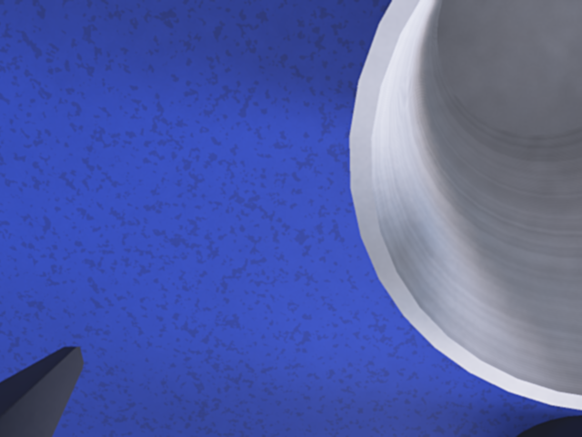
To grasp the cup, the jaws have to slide right.
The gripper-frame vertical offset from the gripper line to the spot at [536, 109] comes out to 14 mm up.
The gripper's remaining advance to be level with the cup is 64 mm.
